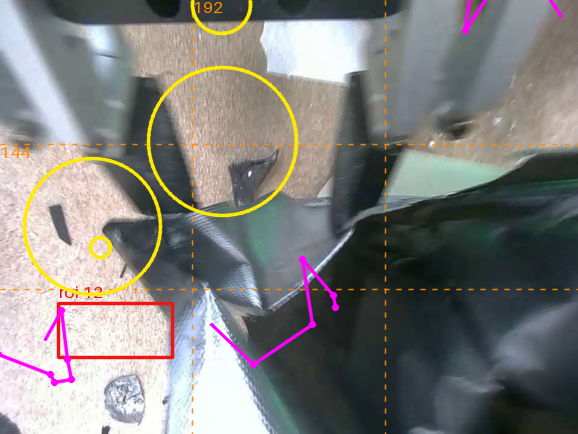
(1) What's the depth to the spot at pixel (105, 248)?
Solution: 12.8 inches
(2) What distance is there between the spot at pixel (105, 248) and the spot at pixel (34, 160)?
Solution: 3.7 inches
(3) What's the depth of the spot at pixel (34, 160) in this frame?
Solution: 11.8 inches
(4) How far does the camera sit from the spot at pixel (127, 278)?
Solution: 13.2 inches
